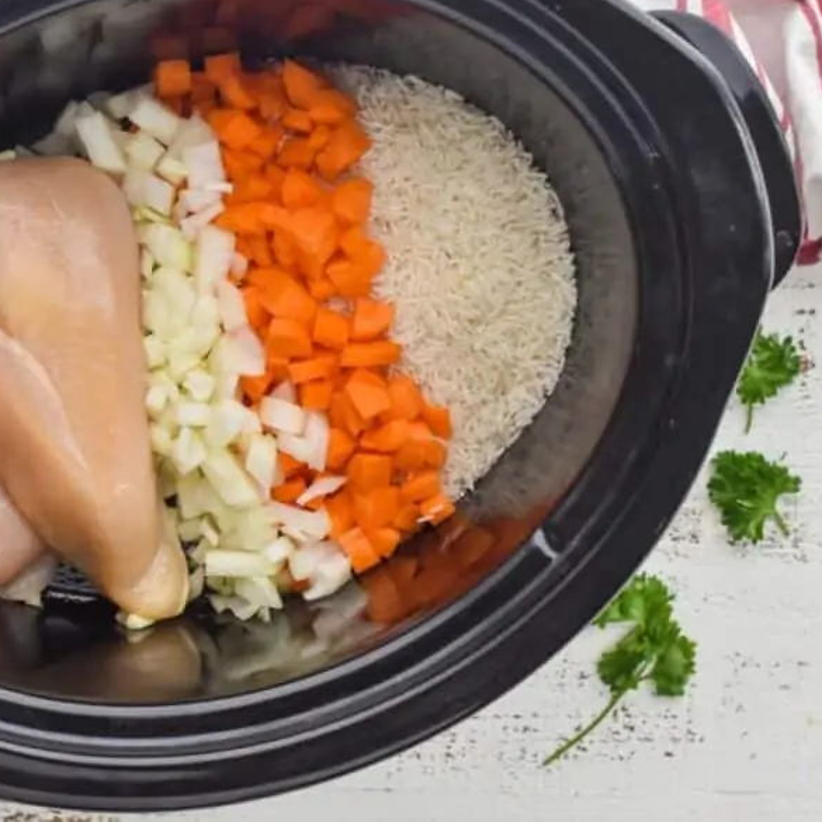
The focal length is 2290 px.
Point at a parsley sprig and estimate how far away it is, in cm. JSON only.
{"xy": [640, 651], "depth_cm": 87.9}
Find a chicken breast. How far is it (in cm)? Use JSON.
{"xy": [62, 366], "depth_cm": 78.0}
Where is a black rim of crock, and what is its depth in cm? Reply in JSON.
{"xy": [204, 729], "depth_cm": 73.7}
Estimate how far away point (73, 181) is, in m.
0.796
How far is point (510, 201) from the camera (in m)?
0.804
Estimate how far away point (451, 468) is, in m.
0.815
